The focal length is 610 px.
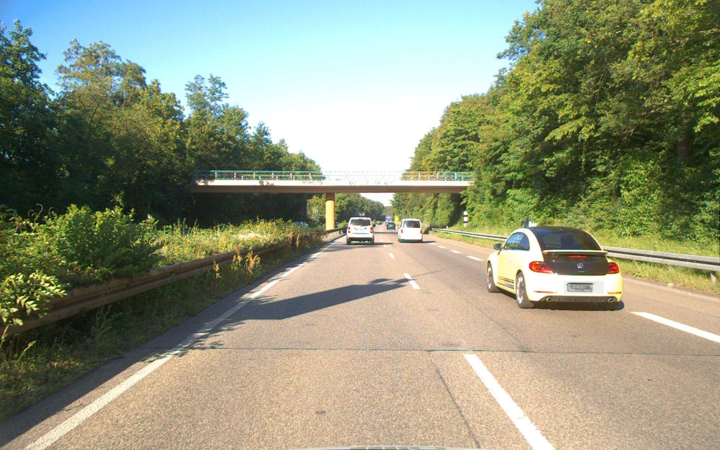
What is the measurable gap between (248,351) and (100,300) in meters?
1.94

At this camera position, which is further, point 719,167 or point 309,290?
point 719,167

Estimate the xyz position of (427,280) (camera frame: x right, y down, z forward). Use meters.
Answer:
(1.59, 1.46, 15.75)

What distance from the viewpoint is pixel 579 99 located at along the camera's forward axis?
91.1 ft

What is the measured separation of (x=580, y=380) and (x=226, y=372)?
11.5 feet

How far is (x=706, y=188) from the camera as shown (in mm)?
20531

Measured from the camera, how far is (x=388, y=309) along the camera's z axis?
1047 cm

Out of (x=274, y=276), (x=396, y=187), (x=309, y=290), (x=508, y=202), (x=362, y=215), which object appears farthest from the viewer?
(x=396, y=187)

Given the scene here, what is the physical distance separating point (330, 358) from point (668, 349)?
14.1 feet

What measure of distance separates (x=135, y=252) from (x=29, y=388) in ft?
10.4

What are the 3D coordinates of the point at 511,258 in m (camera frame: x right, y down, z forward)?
(3.00, 0.73, 12.50)

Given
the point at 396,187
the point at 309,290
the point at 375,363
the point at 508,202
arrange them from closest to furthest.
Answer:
the point at 375,363
the point at 309,290
the point at 508,202
the point at 396,187

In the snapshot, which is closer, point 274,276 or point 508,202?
point 274,276

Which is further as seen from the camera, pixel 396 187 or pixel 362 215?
pixel 396 187

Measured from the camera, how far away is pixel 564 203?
36.5 metres

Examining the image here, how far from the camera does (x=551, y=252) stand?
10.3 metres

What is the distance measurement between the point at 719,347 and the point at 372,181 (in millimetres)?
62394

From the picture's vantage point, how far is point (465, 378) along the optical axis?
5986 millimetres

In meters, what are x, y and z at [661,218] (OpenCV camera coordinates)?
(11.62, -0.12, 23.82)

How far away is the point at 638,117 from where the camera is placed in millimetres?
26935

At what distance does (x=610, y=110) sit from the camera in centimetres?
2369

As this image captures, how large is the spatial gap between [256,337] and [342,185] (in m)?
63.0

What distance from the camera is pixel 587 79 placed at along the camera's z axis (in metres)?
24.8
